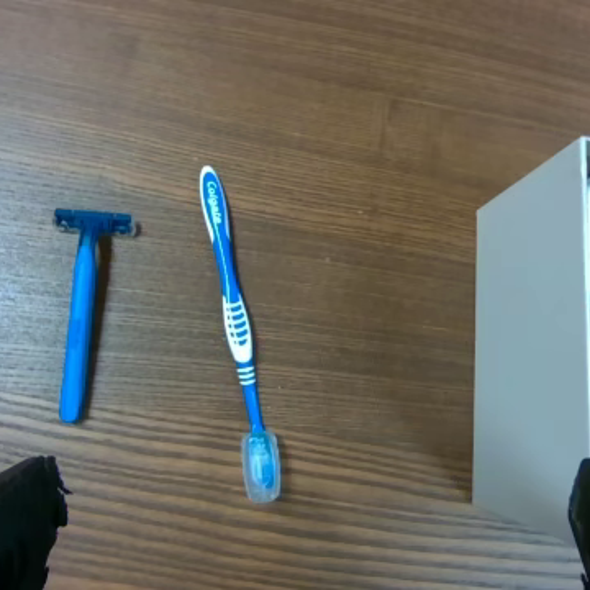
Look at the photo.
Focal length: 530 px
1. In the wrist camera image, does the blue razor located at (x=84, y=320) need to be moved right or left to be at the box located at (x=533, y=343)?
Right
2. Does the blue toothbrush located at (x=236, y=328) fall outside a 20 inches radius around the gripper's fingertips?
No
